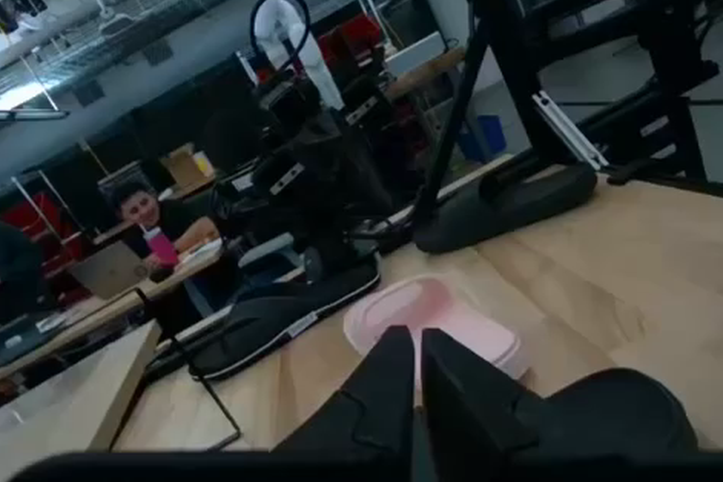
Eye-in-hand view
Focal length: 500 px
Prompt: wrist view, how much up or down to line the jaws with the wooden board seen at (62, 418), in inches?
Response: Down 6.2 in

Prompt: Tell me whether the wooden board seen at (62, 418) sits left of the fingers. Return a boolean.
Response: True

Prompt: What forward advance puts the fingertips level with the wooden board seen at (62, 418), in inches?
Response: 7.2 in

